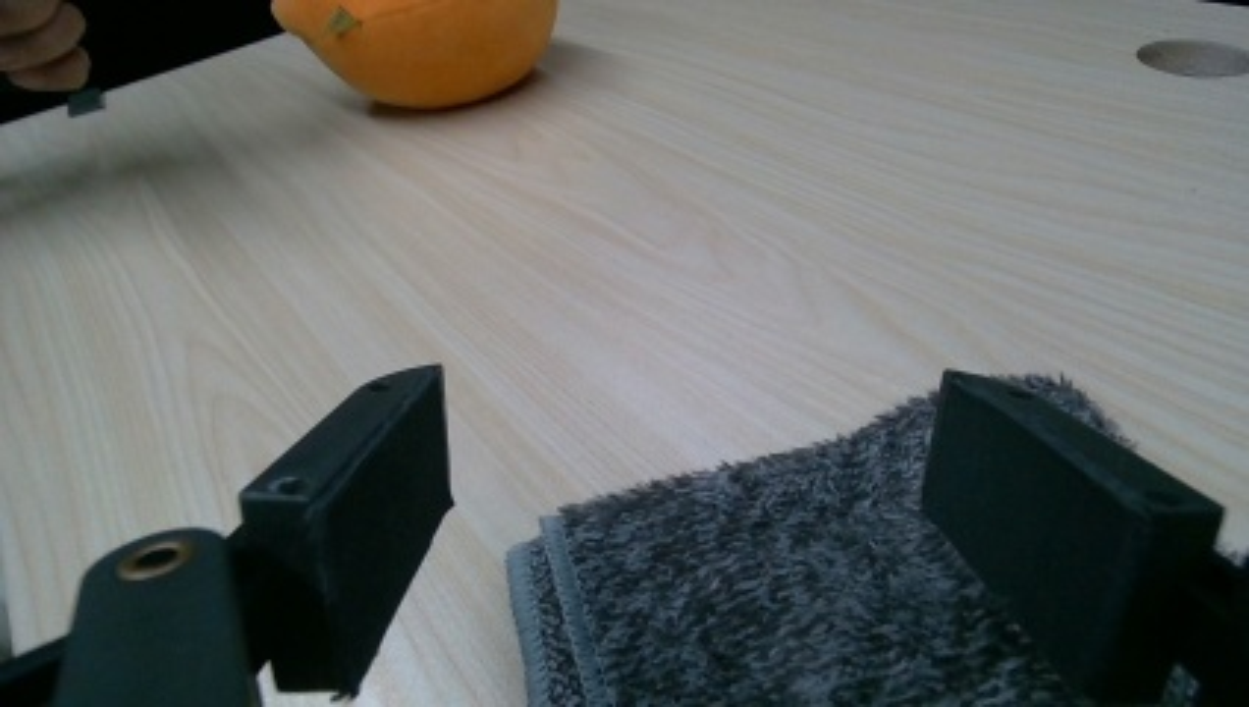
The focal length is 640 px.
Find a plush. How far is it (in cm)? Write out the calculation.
Pixel: (422, 51)
Opposite edges: (316, 54), (540, 54)
Span in the image = 540 − 316 = 224 px
Real span ≈ 12.1 cm
Distance from the camera = focal length × real span / span in the image = 640 × 12.1 / 224 = 34.6 cm
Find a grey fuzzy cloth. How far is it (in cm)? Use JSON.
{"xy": [755, 581], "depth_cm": 13.6}
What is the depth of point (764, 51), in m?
0.390
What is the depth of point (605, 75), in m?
0.391
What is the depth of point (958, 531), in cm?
9.0
